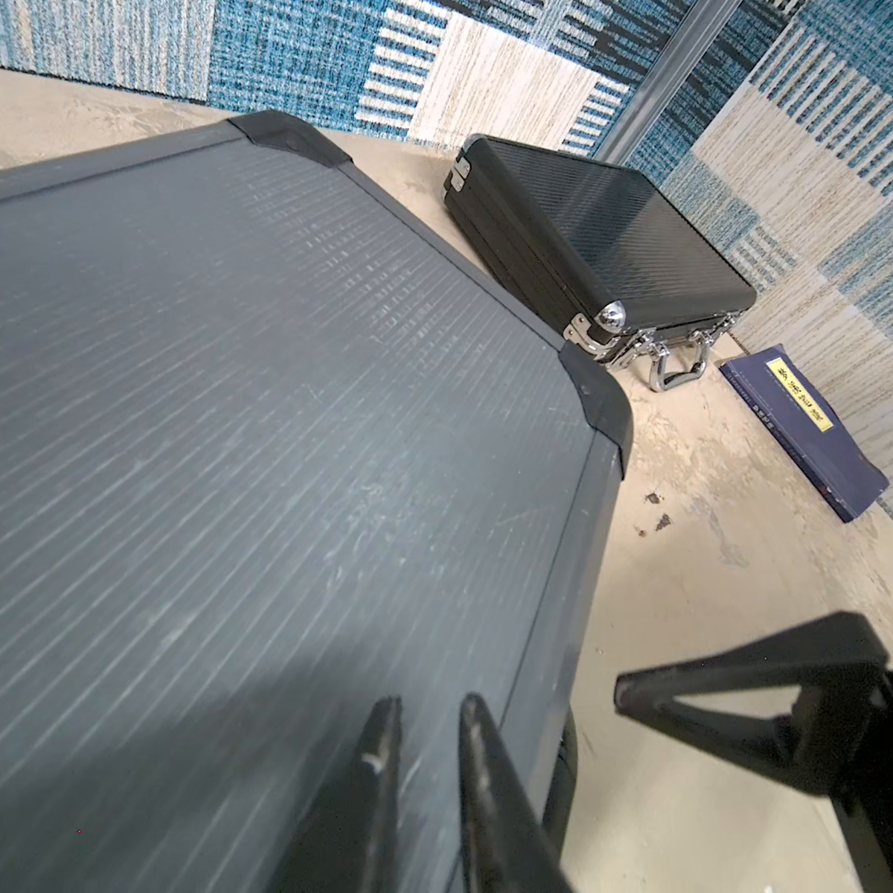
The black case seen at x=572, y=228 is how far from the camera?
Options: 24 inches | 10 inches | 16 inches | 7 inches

16 inches

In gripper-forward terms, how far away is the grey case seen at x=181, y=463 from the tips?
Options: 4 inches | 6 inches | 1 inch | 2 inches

2 inches

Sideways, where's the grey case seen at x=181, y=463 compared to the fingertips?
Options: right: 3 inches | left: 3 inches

left: 3 inches

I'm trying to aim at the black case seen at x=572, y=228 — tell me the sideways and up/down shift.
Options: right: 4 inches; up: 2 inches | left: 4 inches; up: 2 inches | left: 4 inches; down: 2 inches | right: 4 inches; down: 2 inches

right: 4 inches; up: 2 inches

